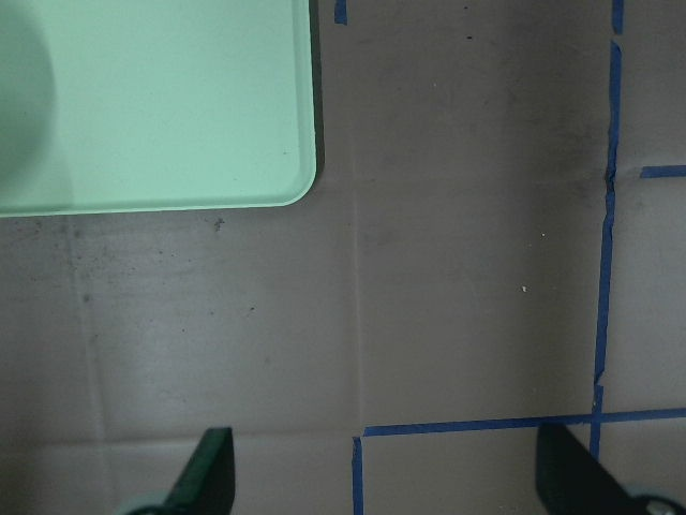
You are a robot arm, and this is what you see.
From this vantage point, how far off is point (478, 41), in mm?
425
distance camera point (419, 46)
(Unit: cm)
42.4
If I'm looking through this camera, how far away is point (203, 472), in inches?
4.6
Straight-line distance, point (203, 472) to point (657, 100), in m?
0.486
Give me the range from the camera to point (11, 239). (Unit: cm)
44.0
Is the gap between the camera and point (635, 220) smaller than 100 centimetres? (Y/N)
Y
